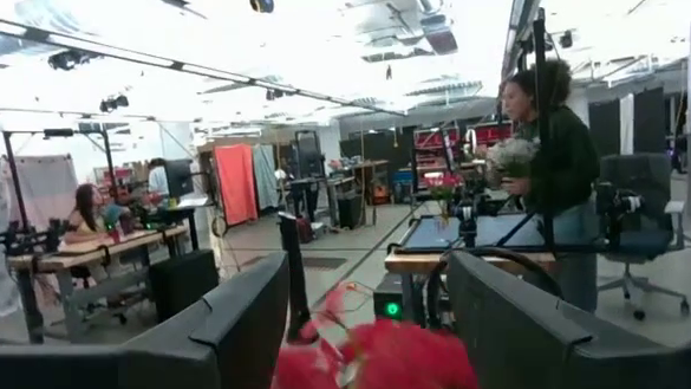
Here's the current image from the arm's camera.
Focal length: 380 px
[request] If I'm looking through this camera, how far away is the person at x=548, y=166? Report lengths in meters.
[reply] 1.911 m.
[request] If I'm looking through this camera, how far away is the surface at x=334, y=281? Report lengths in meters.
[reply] 4.147 m.
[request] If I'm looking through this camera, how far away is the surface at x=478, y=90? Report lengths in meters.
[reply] 5.751 m.
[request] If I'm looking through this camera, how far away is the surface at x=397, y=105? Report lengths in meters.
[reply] 6.084 m.
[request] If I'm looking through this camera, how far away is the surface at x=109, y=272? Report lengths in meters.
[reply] 3.327 m.
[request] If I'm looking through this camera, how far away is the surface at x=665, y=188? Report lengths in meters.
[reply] 2.849 m.
